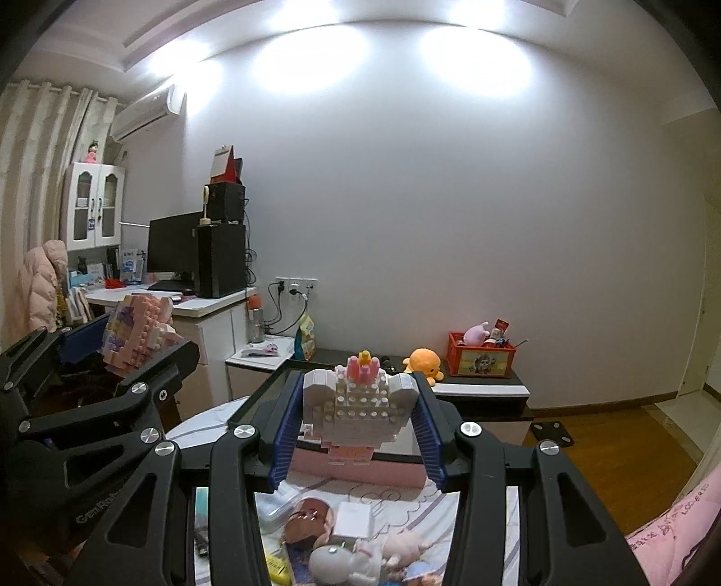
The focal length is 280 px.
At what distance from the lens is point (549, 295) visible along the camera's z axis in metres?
1.298

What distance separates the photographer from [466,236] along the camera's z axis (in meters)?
1.313

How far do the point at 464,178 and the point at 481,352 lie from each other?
88.5 centimetres

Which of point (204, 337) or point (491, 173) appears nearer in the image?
point (204, 337)

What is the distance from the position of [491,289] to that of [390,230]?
2.043 ft

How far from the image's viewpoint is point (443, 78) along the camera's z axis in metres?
1.113

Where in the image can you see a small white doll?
(343, 564)

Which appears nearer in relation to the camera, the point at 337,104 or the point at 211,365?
the point at 211,365

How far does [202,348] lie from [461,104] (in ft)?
5.931

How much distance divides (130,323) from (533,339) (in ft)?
5.621

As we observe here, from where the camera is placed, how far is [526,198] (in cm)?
120.9

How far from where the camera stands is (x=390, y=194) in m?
1.326

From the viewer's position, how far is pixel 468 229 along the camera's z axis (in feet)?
4.275

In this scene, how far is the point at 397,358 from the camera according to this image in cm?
142.4

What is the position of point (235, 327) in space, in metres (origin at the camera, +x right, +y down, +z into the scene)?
(-0.613, 0.098, 1.337)

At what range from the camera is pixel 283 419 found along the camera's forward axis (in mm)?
78

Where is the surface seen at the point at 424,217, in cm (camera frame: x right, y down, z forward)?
(35.4, -46.0, 132.6)

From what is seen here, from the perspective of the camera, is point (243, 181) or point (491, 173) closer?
point (491, 173)
